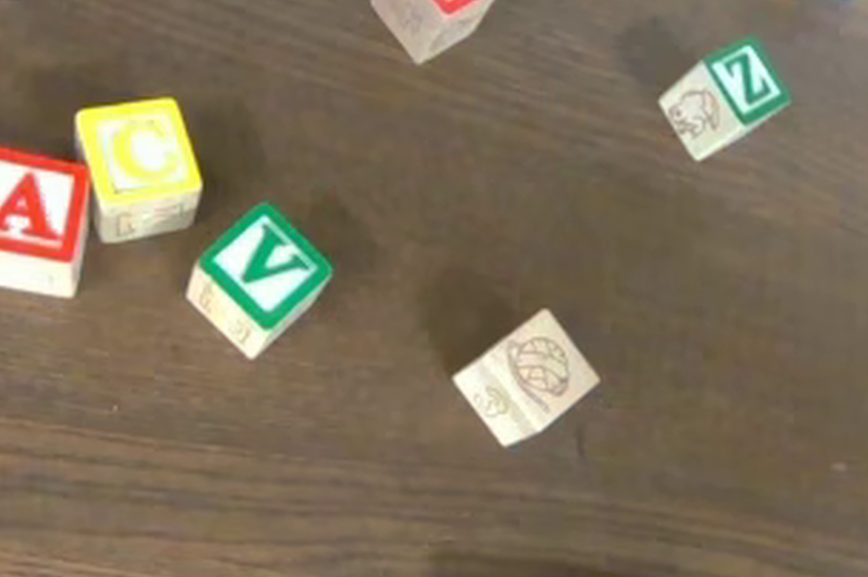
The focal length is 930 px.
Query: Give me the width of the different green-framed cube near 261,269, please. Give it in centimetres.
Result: It measures about 3.7 centimetres.
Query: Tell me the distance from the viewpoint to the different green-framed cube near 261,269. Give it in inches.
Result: It's 10.8 inches away.
